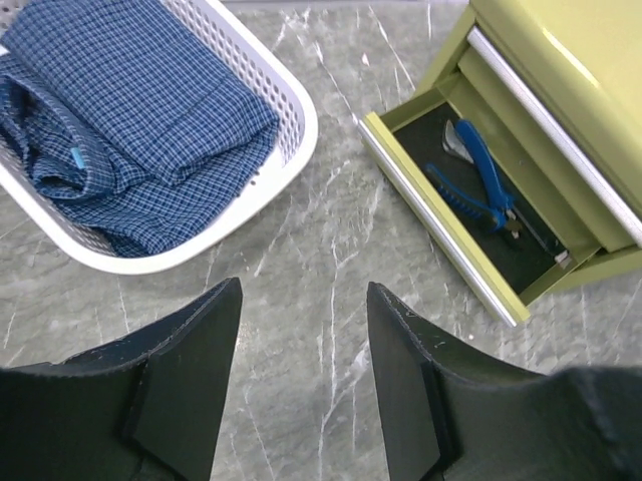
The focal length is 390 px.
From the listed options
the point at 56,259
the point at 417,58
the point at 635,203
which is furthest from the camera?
the point at 417,58

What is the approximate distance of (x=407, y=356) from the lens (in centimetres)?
8.4

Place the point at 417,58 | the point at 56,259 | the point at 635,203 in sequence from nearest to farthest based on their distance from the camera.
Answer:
the point at 635,203 → the point at 56,259 → the point at 417,58

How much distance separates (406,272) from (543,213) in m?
0.173

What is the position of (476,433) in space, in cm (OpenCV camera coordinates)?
(2.2, 2.6, 5.4)

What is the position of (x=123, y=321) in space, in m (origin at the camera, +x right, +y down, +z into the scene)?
(-0.176, 0.070, 0.351)

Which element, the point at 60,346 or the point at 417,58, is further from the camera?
the point at 417,58

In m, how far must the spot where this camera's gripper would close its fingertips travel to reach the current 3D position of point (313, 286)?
0.245

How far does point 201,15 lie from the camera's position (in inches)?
15.32

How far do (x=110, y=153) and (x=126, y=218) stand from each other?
70 millimetres

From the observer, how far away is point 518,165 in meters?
0.436

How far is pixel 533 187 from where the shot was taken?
0.435 metres

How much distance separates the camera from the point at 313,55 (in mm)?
486

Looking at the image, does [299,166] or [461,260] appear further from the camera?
[461,260]

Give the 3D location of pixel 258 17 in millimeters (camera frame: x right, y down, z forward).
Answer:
(-77, -283, 489)

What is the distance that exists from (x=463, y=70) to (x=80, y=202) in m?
0.392

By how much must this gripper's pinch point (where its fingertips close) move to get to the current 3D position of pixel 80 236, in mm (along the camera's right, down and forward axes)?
(-182, -22, 157)

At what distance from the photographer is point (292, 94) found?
1.185ft

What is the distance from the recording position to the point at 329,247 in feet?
1.343

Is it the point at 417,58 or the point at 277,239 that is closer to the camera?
the point at 277,239

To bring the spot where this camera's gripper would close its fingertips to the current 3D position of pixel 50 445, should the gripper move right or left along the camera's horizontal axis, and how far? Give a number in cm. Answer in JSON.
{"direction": "left", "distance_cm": 2.9}

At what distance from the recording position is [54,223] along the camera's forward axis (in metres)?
0.281

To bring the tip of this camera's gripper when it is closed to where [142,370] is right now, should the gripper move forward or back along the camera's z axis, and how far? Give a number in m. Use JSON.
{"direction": "back", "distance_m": 0.081}

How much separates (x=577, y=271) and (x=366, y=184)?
23.1cm

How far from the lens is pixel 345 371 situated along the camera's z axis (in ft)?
1.222

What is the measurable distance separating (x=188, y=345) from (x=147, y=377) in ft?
0.067

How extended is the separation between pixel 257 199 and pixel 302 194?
11.2 centimetres
